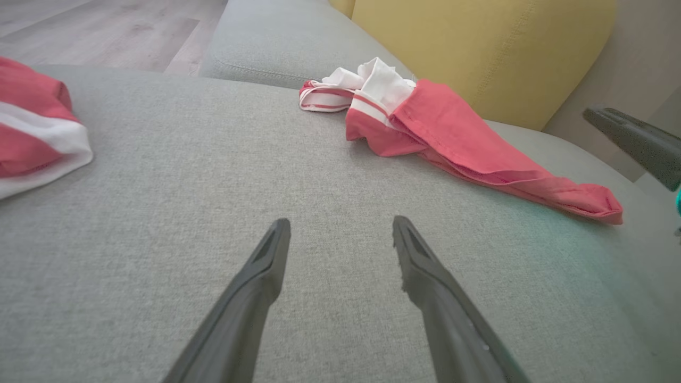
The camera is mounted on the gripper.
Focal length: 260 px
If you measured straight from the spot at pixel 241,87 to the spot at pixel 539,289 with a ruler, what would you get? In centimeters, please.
39.3 cm
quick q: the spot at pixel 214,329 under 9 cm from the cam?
yes
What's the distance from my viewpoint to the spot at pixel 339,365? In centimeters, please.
13.6 cm
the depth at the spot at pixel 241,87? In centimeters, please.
34.5 cm
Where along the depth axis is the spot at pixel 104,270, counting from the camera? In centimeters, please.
13.6 cm
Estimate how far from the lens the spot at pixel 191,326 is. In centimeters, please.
13.0 cm
